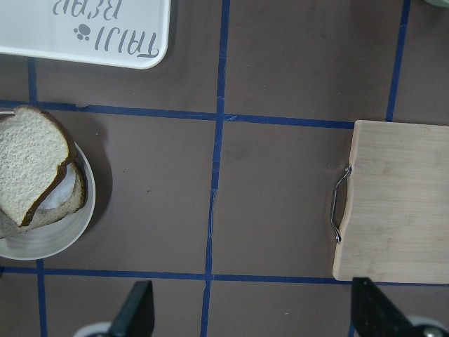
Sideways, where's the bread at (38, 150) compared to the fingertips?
241 mm to the left

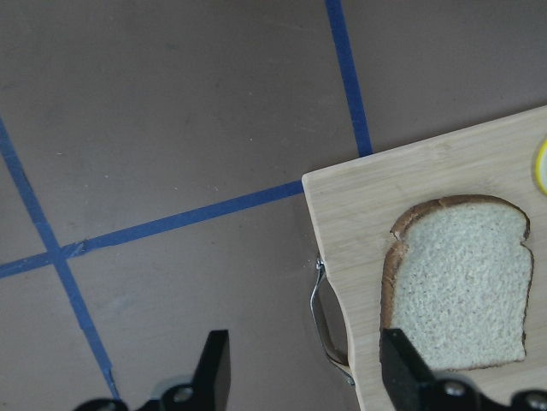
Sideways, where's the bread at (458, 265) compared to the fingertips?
118 mm to the right

